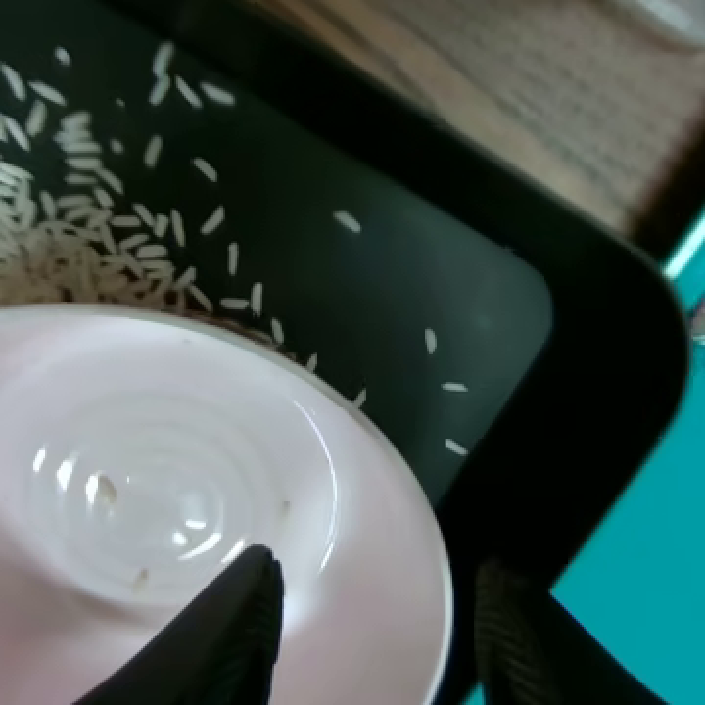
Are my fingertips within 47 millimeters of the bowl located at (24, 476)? no
